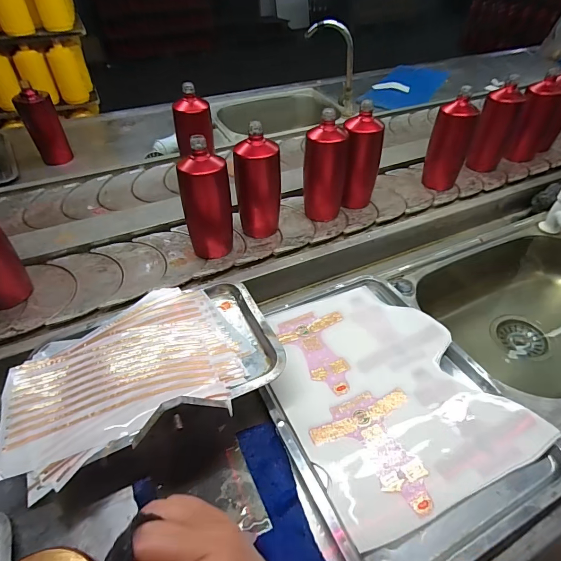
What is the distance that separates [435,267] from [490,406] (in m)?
0.298

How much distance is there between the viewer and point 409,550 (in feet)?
1.168

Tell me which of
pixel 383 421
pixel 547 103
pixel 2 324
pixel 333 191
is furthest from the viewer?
pixel 547 103

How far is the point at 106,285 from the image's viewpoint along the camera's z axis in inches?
24.64

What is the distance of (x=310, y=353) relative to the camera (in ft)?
1.751

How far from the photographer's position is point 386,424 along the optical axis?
45.3cm

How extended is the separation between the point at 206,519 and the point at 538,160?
45.58 inches

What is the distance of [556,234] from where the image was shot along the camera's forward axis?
0.767 m

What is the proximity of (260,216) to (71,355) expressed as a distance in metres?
0.385

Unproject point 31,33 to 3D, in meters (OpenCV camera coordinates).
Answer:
(-0.824, -0.819, 1.214)

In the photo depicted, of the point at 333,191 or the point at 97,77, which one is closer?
the point at 333,191

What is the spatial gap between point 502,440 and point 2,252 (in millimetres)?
735

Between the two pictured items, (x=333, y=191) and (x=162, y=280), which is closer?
(x=162, y=280)

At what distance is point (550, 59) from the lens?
189.1 cm

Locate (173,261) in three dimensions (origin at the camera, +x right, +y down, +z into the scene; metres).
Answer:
(-0.197, -0.034, 0.674)

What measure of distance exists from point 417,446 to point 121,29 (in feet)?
7.169

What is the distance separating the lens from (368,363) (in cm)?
52.5

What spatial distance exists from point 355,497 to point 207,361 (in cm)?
23.1

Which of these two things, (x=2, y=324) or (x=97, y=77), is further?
(x=97, y=77)

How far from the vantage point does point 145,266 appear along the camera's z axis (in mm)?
661

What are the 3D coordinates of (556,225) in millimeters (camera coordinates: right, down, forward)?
(568, -113, 754)

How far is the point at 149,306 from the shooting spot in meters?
0.542

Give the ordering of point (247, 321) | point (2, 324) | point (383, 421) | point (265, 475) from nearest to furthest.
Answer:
point (265, 475) → point (383, 421) → point (247, 321) → point (2, 324)
